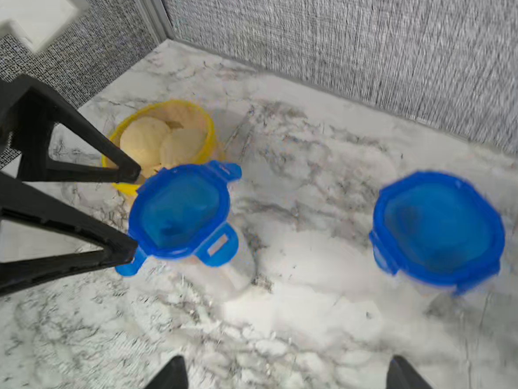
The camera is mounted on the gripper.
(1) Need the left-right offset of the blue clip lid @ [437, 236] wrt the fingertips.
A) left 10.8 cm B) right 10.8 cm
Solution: B)
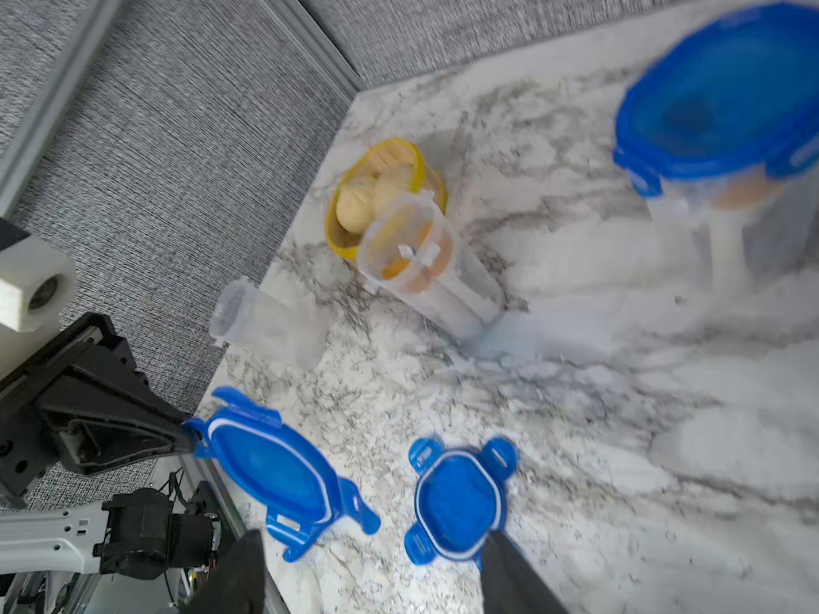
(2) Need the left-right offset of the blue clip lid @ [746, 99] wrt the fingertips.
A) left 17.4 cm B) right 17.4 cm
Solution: B)
